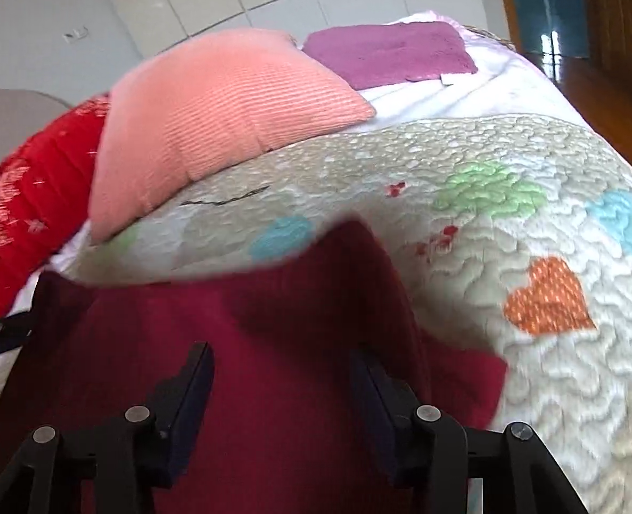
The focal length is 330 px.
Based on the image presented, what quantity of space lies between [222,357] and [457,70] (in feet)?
1.669

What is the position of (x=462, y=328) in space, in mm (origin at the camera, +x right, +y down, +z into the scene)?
(85, 39, 172)

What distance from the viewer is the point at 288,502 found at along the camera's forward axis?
0.126 m

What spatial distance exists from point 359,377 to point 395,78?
50.0cm

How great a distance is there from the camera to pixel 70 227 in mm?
483

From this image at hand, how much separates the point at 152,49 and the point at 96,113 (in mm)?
1724

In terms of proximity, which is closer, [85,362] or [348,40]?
[85,362]

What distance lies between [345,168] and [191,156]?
7.46 inches

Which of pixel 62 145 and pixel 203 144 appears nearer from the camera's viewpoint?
pixel 203 144

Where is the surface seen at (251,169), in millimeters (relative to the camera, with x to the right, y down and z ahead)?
(-77, -107, 386)

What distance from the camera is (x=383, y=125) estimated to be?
369mm

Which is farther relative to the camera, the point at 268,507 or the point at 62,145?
the point at 62,145

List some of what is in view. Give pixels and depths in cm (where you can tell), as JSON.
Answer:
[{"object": "wooden floor", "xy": [619, 129]}, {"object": "red floral blanket", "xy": [1, 230], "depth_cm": 36.1}, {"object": "purple towel", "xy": [390, 51], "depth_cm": 50.2}, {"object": "pink pillow", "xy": [214, 123], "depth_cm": 35.6}]

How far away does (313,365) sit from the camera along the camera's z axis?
0.176 meters

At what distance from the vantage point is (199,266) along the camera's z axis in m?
0.292

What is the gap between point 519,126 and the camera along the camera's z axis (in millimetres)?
285

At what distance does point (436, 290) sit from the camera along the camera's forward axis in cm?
19.1

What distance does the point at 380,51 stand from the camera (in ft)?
1.694
